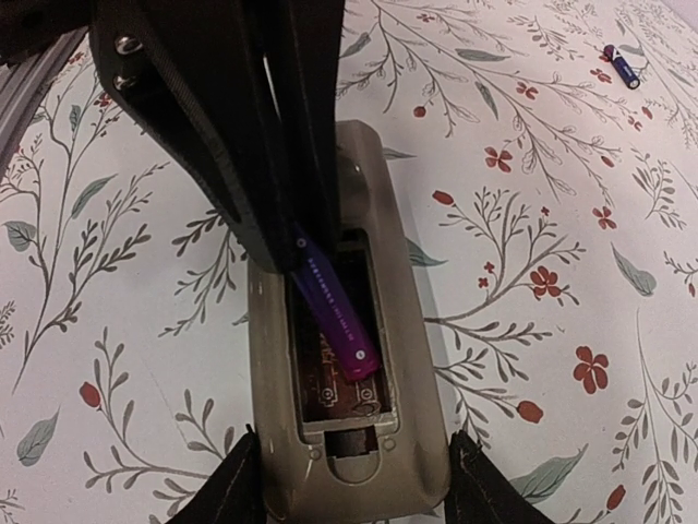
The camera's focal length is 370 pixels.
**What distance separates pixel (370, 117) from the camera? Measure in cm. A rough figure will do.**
Roughly 16 cm.

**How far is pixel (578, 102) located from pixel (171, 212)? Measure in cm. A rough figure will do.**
Roughly 22 cm.

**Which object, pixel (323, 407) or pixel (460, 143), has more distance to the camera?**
Pixel (460, 143).

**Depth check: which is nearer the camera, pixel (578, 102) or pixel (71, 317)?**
Pixel (71, 317).

